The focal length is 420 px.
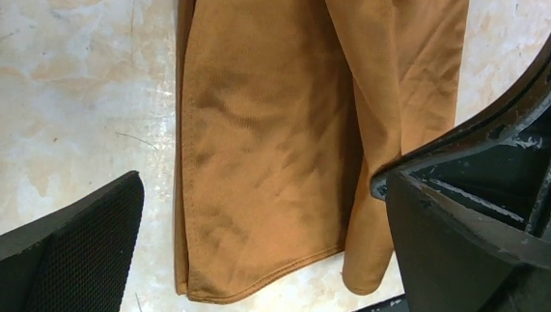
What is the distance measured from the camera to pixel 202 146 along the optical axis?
0.796 feet

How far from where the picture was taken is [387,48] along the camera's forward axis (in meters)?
0.222

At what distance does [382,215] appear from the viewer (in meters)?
0.284

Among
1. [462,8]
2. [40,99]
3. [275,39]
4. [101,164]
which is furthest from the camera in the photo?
[462,8]

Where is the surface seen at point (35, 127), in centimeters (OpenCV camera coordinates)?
(-11.1, -1.3, 18.7)

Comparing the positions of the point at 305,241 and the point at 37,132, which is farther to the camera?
the point at 305,241

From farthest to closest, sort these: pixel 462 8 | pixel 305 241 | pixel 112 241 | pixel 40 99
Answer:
pixel 462 8 → pixel 305 241 → pixel 40 99 → pixel 112 241

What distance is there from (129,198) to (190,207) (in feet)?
0.380

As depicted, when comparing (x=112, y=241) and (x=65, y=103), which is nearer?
(x=112, y=241)

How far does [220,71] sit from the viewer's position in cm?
23.5

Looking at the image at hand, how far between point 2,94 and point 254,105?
0.437ft

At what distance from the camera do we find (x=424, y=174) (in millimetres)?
220

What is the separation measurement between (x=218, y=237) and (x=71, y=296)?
175mm

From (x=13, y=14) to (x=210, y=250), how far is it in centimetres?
16.9

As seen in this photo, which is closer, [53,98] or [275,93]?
[53,98]

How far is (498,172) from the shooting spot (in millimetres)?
197

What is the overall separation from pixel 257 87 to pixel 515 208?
0.151m

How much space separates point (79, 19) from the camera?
0.184 metres

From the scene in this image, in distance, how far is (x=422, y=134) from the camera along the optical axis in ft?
1.223

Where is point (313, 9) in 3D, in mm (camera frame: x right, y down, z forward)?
(24, -93, 260)

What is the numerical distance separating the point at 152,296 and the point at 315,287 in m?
0.142

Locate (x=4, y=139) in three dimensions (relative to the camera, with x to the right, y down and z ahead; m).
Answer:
(-0.121, -0.007, 0.181)

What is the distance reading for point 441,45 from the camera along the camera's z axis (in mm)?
354
